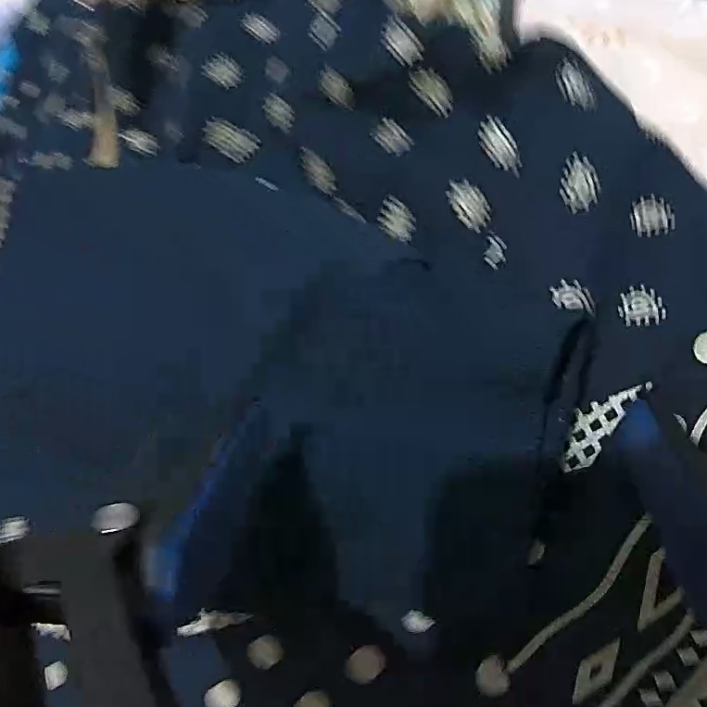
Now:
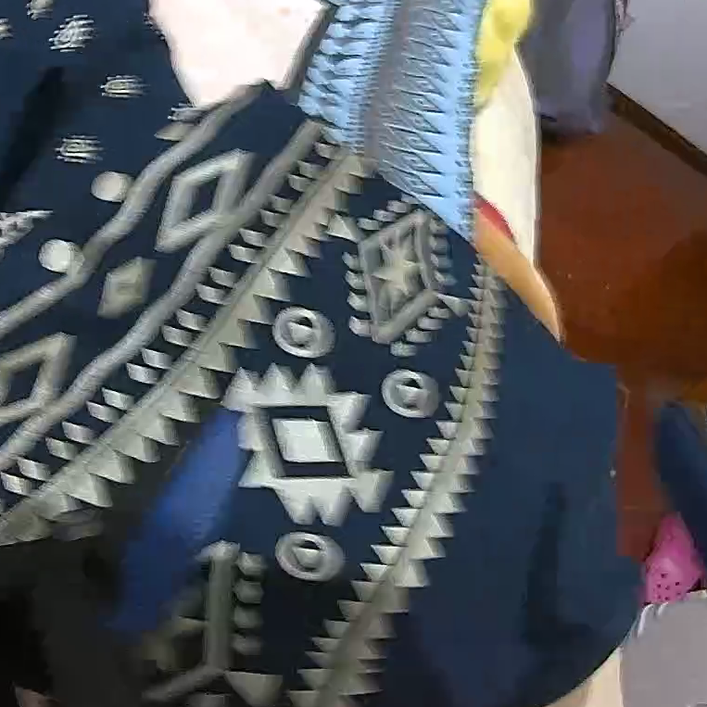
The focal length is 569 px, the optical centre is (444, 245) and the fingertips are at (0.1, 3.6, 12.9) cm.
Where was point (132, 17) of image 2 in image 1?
[624, 135]
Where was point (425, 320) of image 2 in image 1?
out of view
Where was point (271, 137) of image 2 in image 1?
out of view
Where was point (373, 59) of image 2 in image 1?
out of view
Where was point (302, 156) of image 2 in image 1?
out of view
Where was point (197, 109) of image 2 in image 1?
out of view
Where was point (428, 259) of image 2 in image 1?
out of view
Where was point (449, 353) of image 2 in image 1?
out of view
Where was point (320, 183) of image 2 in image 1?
out of view
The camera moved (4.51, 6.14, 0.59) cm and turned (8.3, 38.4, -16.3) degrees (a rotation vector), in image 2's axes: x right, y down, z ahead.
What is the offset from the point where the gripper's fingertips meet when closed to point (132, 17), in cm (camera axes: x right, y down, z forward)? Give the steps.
Same point in image 1: (624, 135)
Lens distortion: too large to triangulate
Depth ~ 14.0 cm
Right of the camera ~ -9.2 cm
Down from the camera ~ -6.8 cm
Offset = (right, down, depth) - fingertips = (-9.2, -6.8, 14.0) - (0.1, 3.6, 12.9) = (-9.3, -10.4, 1.1) cm
If I closed now, would that point be between the fingertips? no
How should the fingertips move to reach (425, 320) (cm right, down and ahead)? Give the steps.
Same point in image 1: out of view, so can't triangulate
Depth ~ 15.2 cm
Right of the camera = (x - centre x) * depth / focal length = (425 - 444) * 15.2 / 569 = -0.5 cm
Down from the camera = (y - centre y) * depth / focal length = (320 - 245) * 15.2 / 569 = 2.0 cm
Offset = (right, down, depth) - fingertips = (-0.5, 2.0, 15.2) - (0.1, 3.6, 12.9) = (-0.6, -1.6, 2.3) cm
If I closed now, would that point be between the fingertips? no
